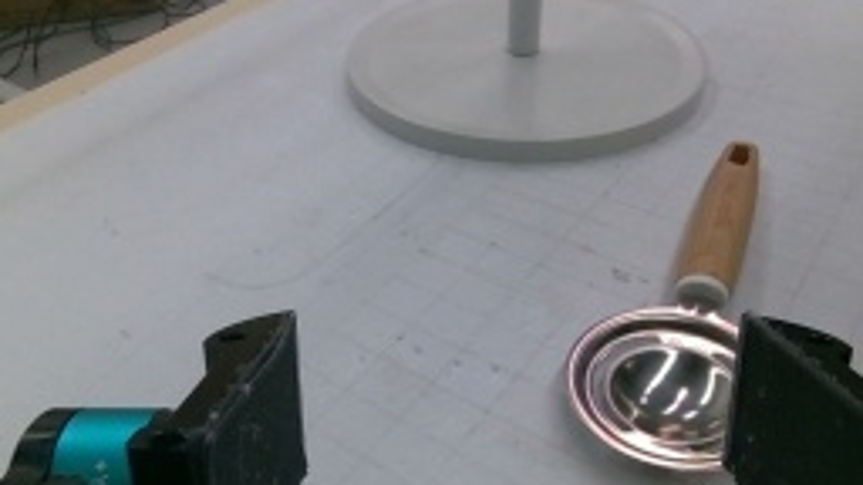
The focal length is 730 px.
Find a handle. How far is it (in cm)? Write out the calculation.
Pixel: (719, 223)
Endpoints: (693, 216), (747, 234)
Apparent size = √((747 − 693)² + (234 − 216)²) = 57 px
True size ≈ 2.2 cm
Distance from the camera = focal length × true size / apparent size = 730 × 2.2 / 57 = 28.2 cm
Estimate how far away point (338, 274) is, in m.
0.309
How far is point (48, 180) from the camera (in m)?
0.369
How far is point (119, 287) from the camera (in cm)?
30.8
